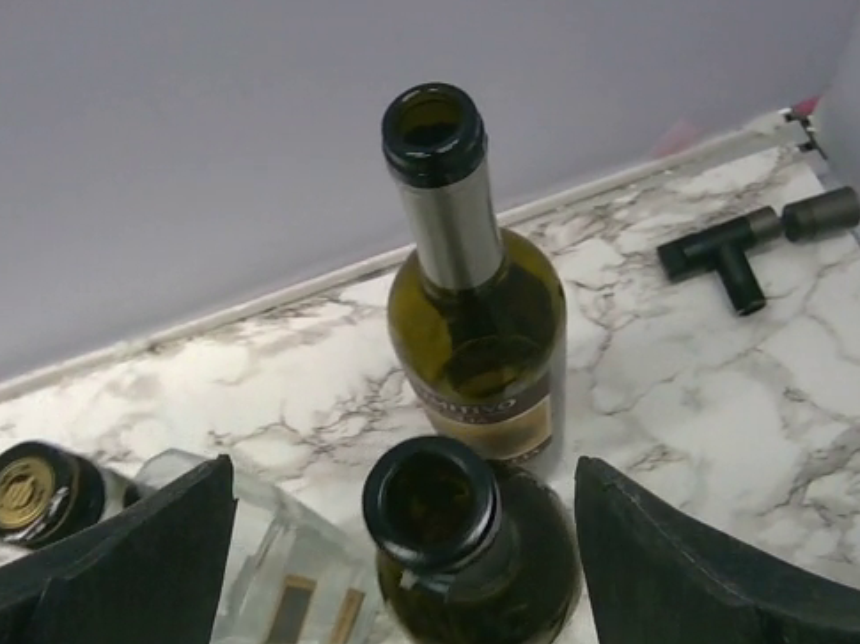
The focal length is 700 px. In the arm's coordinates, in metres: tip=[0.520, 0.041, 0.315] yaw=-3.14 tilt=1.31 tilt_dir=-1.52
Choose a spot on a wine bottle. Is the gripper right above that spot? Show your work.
Wine bottle: pixel (477, 300)
Spot straight below the gripper: (405, 481)
Offset right in the picture ≈ 0.010 m
Offset up in the picture ≈ 0.086 m
Picture right, in the arm's axes = (cos(yaw), sin(yaw)) = (cos(-3.14), sin(-3.14)) = (-1.000, -0.002)
Picture up, in the arm's axes = (-sin(yaw), cos(yaw)) = (0.002, -1.000)
Move = offset right * picture right + offset up * picture up = 0.010 * (-1.000, -0.002) + 0.086 * (0.002, -1.000) = (-0.010, -0.086) m
Target = tip + move = (0.520, 0.041) + (-0.010, -0.086) = (0.510, -0.045) m
Distance to move = sqrt((-0.010)^2 + (-0.086)^2) = 0.087 m
Lined up (within 0.02 m)? 0.087 >= 0.02, so no
